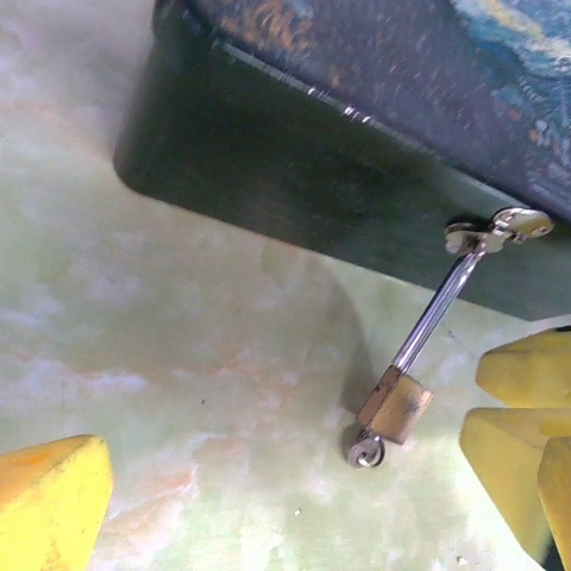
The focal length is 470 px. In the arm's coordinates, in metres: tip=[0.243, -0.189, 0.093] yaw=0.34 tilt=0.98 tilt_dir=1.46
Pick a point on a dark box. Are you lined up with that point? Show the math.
Dark box: pixel (295, 155)
Where the gripper would land, going straight down: (198, 435)
Gap right in the image ≈ 0.002 m
Gap up in the image ≈ 0.077 m
Image right, in the arm's axes = (cos(yaw), sin(yaw)) = (cos(0.34), sin(0.34)) = (0.943, 0.333)
Image up, in the arm's axes = (-sin(yaw), cos(yaw)) = (-0.333, 0.943)
Move = gap right * image right + gap up * image up = 0.002 * (0.943, 0.333) + 0.077 * (-0.333, 0.943) = (-0.024, 0.073) m
Target = tip + move = (0.243, -0.189) + (-0.024, 0.073) = (0.219, -0.116) m
Distance to move = sqrt((-0.024)^2 + 0.073^2) = 0.077 m
Lined up (within 0.02 m)? 0.077 >= 0.02, so no
